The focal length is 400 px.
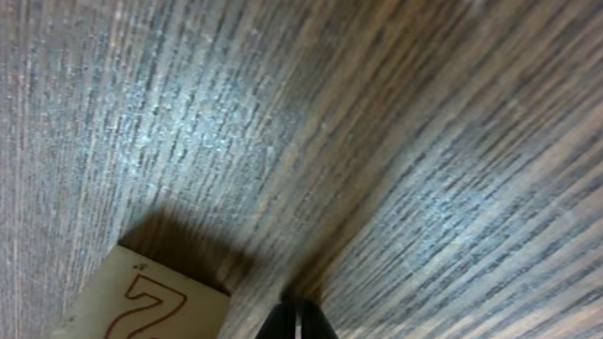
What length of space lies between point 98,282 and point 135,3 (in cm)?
5.7

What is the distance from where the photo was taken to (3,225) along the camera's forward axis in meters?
0.10

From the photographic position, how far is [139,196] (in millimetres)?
81

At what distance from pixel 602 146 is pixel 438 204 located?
25 millimetres

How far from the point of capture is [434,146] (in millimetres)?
63

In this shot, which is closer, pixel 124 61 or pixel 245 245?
pixel 124 61

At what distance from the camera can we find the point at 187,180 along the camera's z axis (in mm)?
76

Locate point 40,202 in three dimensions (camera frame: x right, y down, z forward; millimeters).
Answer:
(-58, 7, 88)

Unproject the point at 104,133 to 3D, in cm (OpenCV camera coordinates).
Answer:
(-3.6, -0.7, 7.3)

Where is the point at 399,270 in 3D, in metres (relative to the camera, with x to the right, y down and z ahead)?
(0.020, 0.020, 0.081)

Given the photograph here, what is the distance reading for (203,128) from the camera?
0.07 metres

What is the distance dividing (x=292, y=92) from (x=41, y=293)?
99 mm

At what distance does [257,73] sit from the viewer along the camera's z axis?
2.40 inches

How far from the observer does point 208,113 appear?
0.219ft

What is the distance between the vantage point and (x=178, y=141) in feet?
0.23

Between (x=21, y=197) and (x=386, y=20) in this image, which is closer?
(x=386, y=20)

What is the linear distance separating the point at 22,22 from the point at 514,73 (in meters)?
0.07

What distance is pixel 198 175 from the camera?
0.246ft

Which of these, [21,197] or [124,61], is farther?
[21,197]

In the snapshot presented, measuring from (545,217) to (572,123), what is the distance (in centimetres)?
1.8
